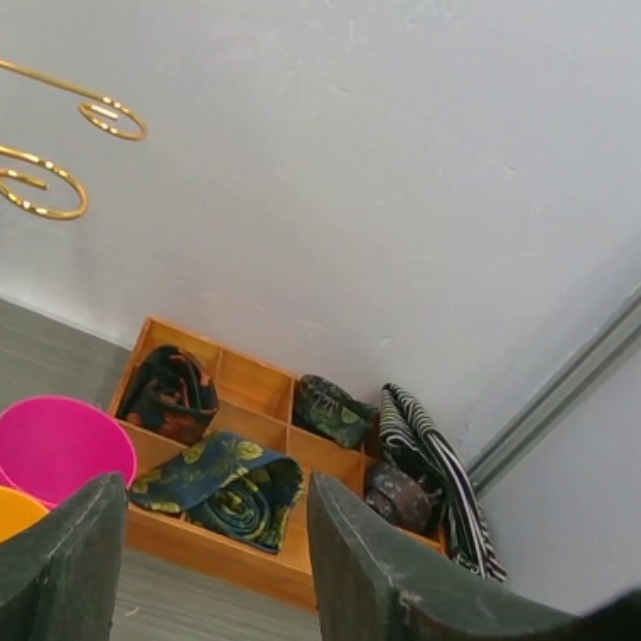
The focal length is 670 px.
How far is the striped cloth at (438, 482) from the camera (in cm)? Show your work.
Actual span ≈ 23.3 cm
Edge pixels: (382, 395), (502, 580)
Apparent span = √((502 − 382)² + (580 − 395)²) = 221 px
Depth = focal length × actual span / apparent span = 670 × 23.3 / 221 = 70.6 cm
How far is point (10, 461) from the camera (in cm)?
40.2
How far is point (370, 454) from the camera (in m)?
0.689
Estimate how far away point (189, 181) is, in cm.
63.9
